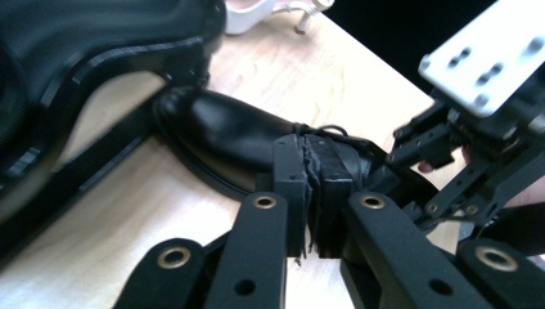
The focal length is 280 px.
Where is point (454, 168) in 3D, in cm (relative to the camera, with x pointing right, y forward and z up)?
(28.0, 42.8, -2.1)

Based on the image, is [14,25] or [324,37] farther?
[324,37]

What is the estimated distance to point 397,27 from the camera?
3.797 feet

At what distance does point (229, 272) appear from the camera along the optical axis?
5.2 centimetres

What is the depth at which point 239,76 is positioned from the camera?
1.178ft

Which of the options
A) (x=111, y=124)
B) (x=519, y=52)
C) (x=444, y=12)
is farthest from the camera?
(x=444, y=12)

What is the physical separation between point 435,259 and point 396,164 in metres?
0.180

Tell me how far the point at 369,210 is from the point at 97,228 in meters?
0.233

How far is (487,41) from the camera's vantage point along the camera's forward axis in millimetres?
152

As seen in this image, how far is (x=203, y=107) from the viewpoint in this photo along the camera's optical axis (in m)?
0.255

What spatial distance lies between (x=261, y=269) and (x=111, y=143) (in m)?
0.246

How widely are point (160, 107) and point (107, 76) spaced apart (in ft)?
0.286

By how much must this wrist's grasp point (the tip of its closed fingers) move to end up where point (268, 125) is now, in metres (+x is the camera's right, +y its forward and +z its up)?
(-0.014, 0.146, 0.029)

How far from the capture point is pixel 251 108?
26.8cm

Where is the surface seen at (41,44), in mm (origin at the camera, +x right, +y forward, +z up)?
(-134, 161, 64)

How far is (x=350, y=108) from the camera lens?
0.406 m

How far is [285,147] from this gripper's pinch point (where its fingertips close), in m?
0.013

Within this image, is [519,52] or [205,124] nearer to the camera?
[519,52]

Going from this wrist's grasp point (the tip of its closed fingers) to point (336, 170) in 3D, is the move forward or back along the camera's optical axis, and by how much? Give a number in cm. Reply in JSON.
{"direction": "back", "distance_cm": 2.8}

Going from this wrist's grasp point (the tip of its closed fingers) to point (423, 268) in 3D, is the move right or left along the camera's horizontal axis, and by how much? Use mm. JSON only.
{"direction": "right", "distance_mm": 18}

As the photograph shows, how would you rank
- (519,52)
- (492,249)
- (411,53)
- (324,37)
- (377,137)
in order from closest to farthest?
(492,249) < (519,52) < (377,137) < (324,37) < (411,53)

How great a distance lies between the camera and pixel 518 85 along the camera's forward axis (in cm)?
13.6

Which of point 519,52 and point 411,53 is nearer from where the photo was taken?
point 519,52

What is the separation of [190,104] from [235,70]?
0.418 ft

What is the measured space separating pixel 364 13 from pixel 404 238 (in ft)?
4.342

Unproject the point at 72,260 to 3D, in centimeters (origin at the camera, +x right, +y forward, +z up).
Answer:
(-15.1, 20.9, -8.0)

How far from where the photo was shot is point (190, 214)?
0.841ft
